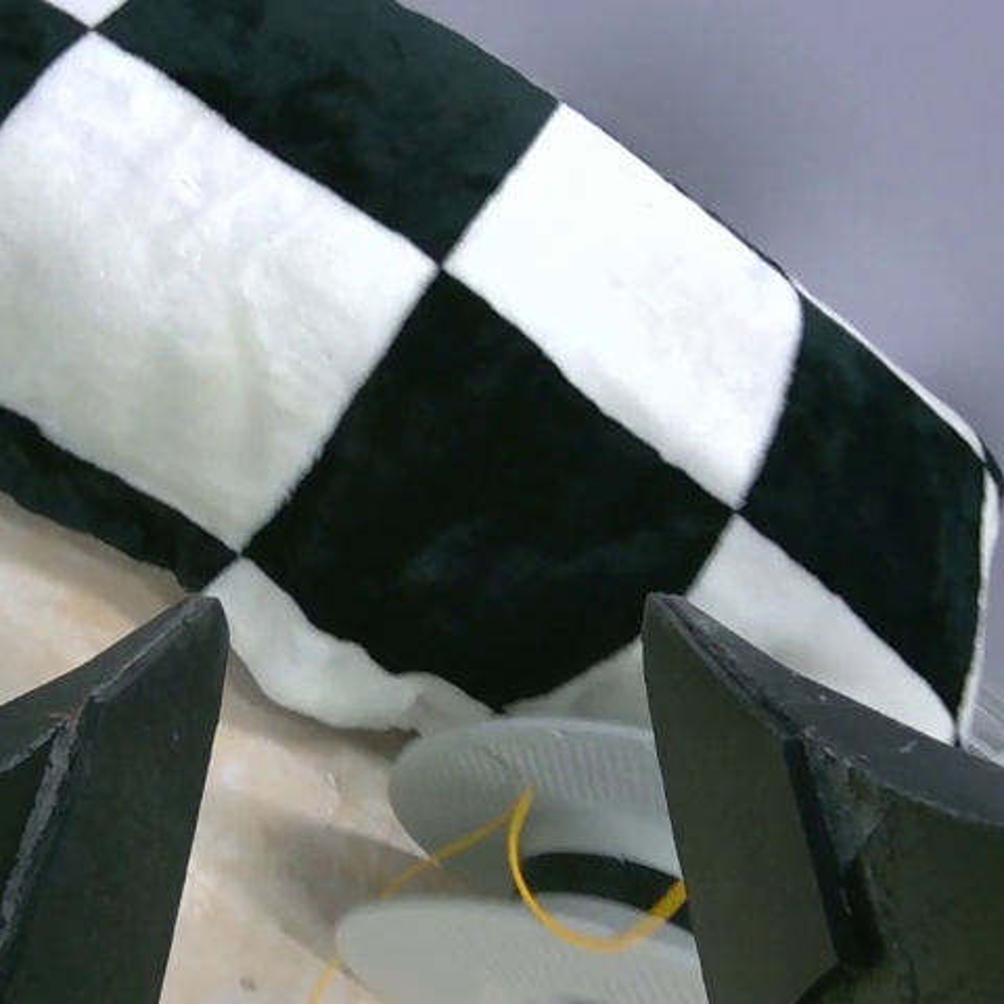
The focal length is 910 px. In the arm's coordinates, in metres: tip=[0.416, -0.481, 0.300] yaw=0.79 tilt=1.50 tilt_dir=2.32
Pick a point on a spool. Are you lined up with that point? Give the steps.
Spool: pixel (538, 787)
Going straight down, the gripper lands at: (123, 924)
Error right in the image ~ 0.116 m
Error up in the image ~ 0.033 m
Image right, in the arm's axes = (cos(yaw), sin(yaw)) = (cos(0.79), sin(0.79)) = (0.704, 0.710)
Image up, in the arm's axes = (-sin(yaw), cos(yaw)) = (-0.710, 0.704)
Move = error right * image right + error up * image up = 0.116 * (0.704, 0.710) + 0.033 * (-0.710, 0.704) = (0.058, 0.106) m
New position = tip + move = (0.416, -0.481) + (0.058, 0.106) = (0.474, -0.375) m
Distance to move = sqrt(0.058**2 + 0.106**2) = 0.121 m
Lined up (within 0.02 m)? 0.121 >= 0.02, so no
